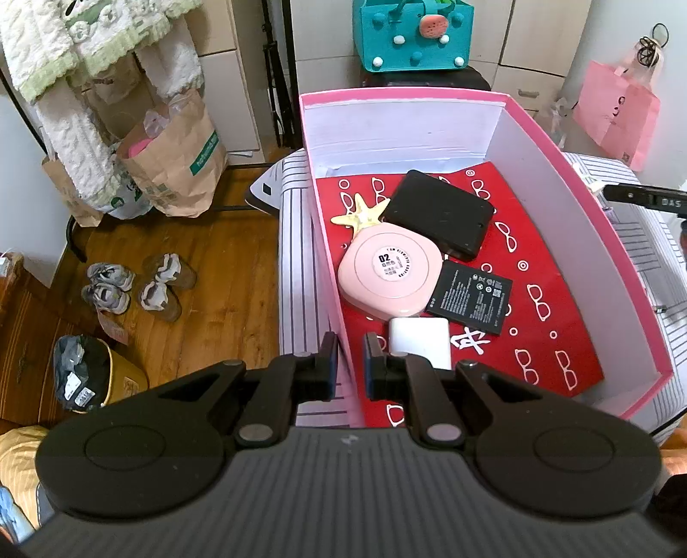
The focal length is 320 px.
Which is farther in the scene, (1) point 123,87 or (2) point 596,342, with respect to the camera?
(1) point 123,87

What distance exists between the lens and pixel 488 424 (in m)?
0.06

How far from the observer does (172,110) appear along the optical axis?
2.567 ft

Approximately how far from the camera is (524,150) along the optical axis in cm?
25.8

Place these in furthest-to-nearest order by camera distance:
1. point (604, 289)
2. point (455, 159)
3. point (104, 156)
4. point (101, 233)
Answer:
point (101, 233) > point (104, 156) > point (455, 159) > point (604, 289)

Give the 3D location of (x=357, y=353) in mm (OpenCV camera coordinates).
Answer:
(7, 64, 223)

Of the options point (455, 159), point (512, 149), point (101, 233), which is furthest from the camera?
point (101, 233)

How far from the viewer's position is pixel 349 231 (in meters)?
0.28

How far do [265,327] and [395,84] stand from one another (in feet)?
2.58

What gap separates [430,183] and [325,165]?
0.337 ft

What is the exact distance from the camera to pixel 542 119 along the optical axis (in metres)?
1.04

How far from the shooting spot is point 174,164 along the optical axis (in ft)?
2.62

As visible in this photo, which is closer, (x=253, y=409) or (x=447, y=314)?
(x=253, y=409)

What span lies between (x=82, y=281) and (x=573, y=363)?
153.8 cm

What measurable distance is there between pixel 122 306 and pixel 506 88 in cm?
164.3

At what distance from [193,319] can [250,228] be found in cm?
39.2

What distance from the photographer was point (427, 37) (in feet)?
2.05

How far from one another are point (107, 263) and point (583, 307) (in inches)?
54.82

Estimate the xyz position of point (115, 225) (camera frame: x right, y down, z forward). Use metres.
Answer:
(-1.064, -0.179, 1.173)

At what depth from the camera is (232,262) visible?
3.501ft

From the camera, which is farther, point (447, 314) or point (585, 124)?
point (585, 124)

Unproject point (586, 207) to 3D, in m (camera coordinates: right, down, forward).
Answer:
(0.186, -0.045, 0.196)

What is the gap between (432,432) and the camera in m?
0.06
